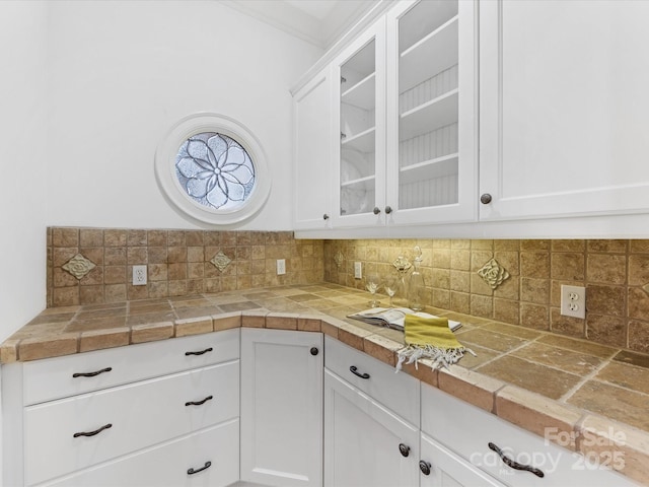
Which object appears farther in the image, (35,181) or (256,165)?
(256,165)

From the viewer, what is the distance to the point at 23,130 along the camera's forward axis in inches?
44.1

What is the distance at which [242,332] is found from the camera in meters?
1.33

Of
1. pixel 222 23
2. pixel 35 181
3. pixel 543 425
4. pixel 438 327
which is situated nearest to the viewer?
pixel 543 425

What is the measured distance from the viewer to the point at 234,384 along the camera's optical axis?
4.30 feet

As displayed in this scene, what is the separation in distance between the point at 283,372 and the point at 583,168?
130 centimetres

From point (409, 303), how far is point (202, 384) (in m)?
1.03

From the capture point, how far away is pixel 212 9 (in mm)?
1814

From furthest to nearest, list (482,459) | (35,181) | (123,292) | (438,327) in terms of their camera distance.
(123,292)
(35,181)
(438,327)
(482,459)

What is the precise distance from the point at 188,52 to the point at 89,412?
74.8 inches

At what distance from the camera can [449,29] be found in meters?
1.08

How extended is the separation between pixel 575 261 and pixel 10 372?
1.94m

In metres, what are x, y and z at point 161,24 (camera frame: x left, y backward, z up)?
(0.94, -1.67, 1.27)

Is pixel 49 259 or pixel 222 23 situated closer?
pixel 49 259

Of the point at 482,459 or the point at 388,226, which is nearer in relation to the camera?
the point at 482,459

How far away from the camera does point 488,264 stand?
1266 mm

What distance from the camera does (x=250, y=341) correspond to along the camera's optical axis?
1.33 metres

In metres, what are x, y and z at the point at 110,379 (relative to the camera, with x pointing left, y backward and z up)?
(0.79, -1.06, -0.50)

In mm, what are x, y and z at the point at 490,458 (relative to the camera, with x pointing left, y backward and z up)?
(-397, -691, -514)

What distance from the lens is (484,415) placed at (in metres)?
0.70

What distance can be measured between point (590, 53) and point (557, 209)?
16.1 inches

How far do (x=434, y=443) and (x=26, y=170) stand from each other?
1.76m

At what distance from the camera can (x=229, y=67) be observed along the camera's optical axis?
188cm
